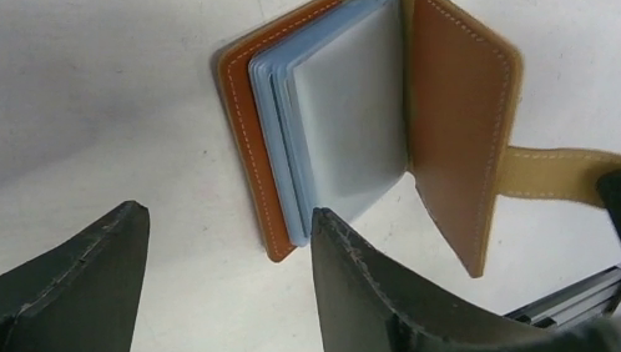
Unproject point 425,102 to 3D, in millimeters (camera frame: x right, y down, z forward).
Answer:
(45, -29, 223)

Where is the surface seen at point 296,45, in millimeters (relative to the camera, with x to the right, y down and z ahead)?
(-5, -45, 186)

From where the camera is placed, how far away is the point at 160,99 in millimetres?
172

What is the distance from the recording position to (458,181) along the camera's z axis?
0.709 ft

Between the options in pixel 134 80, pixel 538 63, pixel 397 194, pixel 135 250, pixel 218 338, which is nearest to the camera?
pixel 135 250

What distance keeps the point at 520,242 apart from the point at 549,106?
132 millimetres

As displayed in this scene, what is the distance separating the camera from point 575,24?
1.099ft

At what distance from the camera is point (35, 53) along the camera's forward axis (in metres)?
0.139

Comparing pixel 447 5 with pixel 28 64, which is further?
pixel 447 5

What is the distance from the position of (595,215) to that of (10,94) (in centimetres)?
54.1

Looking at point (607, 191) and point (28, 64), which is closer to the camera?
point (28, 64)

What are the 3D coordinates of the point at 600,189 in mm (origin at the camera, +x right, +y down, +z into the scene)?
(97, 4, 195)

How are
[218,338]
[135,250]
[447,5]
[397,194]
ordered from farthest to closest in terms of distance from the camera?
[397,194], [218,338], [447,5], [135,250]

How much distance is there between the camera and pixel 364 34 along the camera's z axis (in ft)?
0.661

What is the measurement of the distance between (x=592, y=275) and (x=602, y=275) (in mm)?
48

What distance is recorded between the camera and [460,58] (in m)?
0.187

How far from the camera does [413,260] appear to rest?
0.347 metres

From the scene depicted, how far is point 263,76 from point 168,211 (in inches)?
2.44

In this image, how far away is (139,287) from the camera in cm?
13.5

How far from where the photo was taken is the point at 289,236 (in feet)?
0.791

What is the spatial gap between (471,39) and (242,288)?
0.480 feet

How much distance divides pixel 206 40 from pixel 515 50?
95 mm

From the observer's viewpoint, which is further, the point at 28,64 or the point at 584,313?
the point at 584,313
